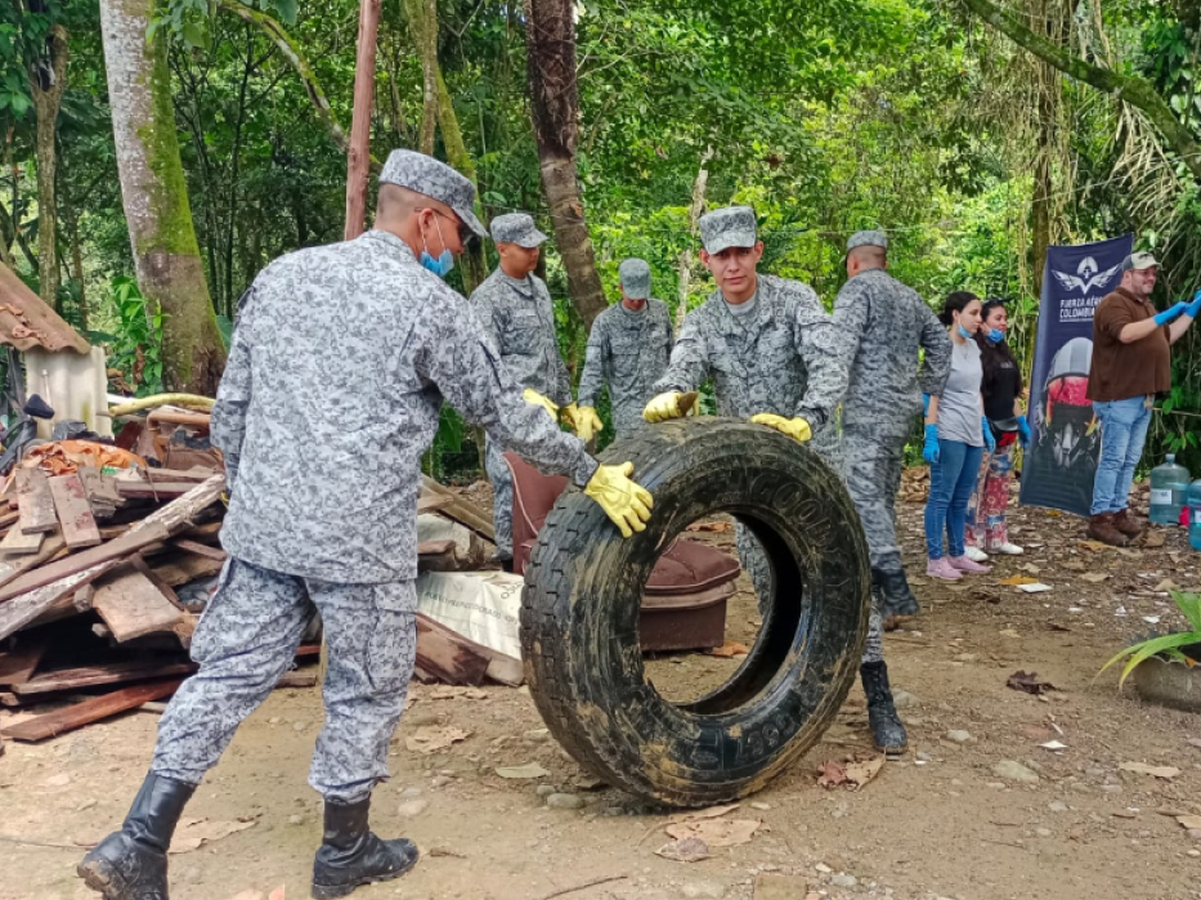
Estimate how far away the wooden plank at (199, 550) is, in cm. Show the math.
Opposite edges: (172, 541), (226, 557)
Actual span ≈ 25.6 cm
Span in the image = √((226 - 172)² + (557 - 541)²) = 56 px
Focal length ≈ 1140 px
Distance from the camera = focal length × actual span / span in the image = 1140 × 25.6 / 56 = 521.1 cm
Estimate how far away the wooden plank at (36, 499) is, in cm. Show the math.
Opposite edges: (33, 466), (39, 533)
Actual span ≈ 31.3 cm
Span in the image = √((39 - 33)² + (533 - 466)²) = 67 px
Distance from the camera = focal length × actual span / span in the image = 1140 × 31.3 / 67 = 532.6 cm
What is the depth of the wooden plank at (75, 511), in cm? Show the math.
Opposite edges: (62, 474), (85, 547)
Actual span ≈ 34.9 cm
Span in the image = √((85 - 62)² + (547 - 474)²) = 77 px
Distance from the camera = focal length × actual span / span in the image = 1140 × 34.9 / 77 = 516.7 cm
